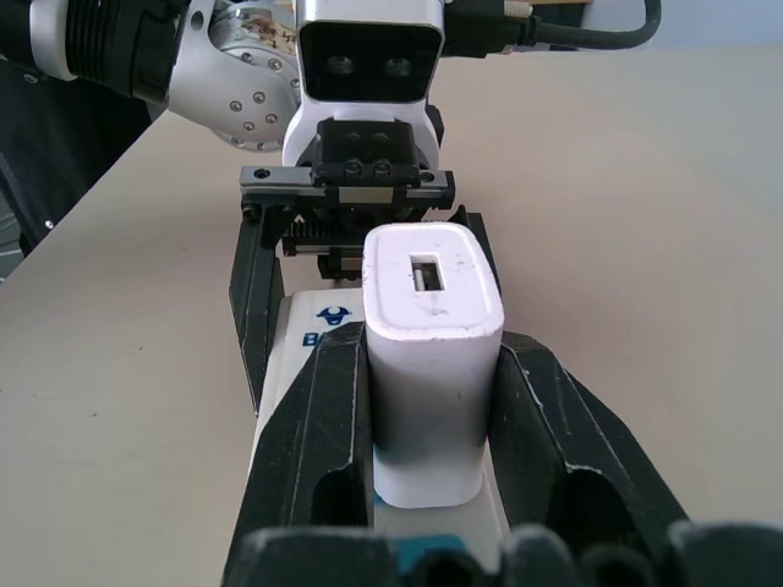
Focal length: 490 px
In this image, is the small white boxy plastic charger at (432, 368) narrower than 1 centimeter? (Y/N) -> N.
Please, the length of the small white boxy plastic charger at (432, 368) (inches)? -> 2 inches.
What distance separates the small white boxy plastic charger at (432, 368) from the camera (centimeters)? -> 8 centimeters.
